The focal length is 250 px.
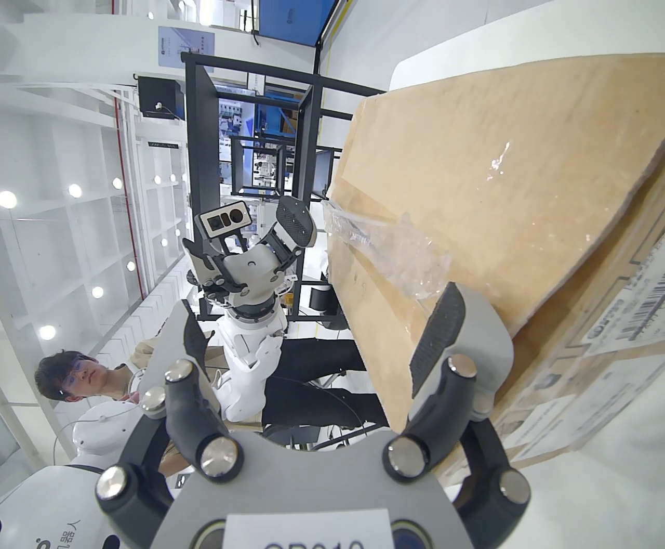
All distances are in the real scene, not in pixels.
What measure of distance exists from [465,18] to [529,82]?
1.66 meters

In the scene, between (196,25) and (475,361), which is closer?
(475,361)

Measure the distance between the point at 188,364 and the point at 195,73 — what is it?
2.590 ft

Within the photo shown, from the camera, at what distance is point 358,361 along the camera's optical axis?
1.10m

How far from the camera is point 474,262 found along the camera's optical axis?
10.6 cm

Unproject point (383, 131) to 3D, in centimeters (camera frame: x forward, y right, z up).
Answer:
(20.9, 4.9, 11.9)

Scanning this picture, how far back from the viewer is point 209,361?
0.97m

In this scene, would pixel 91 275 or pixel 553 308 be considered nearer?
pixel 553 308

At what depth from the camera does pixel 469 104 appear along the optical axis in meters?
0.12

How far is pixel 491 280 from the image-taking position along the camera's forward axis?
0.321 feet

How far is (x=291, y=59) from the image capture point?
2933mm

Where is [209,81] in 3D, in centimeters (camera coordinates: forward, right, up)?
(71.3, -34.6, 56.4)

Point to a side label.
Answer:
(626, 310)

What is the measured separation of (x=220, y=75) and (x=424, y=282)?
12.161 feet

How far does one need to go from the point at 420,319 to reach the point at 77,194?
18.201 ft

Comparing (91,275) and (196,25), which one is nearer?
(196,25)

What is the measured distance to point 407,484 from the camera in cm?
5.3

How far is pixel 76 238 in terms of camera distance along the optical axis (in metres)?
3.80
